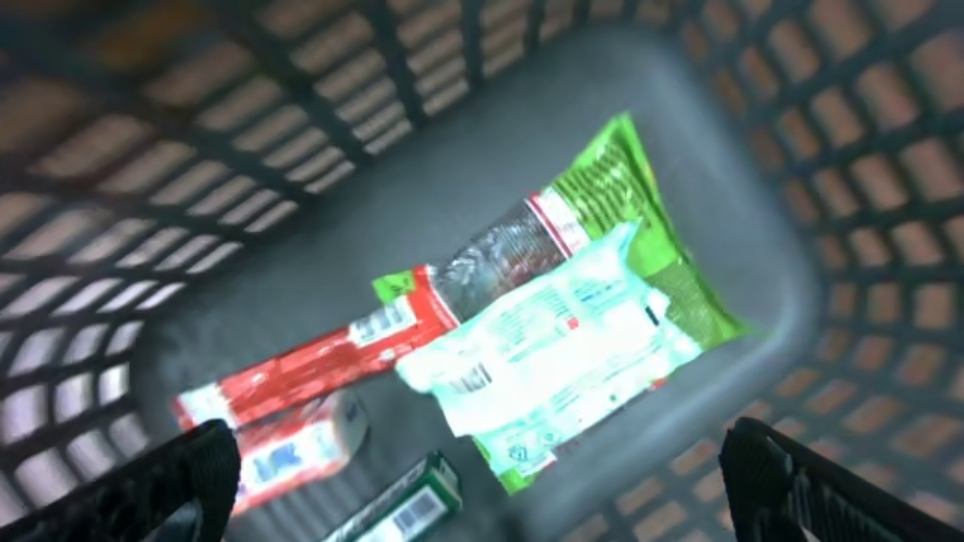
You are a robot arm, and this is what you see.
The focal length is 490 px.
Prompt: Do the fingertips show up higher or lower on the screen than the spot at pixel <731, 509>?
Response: Higher.

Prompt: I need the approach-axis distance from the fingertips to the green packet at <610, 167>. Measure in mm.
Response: 183 mm.

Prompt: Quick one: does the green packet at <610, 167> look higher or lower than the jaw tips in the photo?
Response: Higher.

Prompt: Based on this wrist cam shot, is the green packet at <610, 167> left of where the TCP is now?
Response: No.

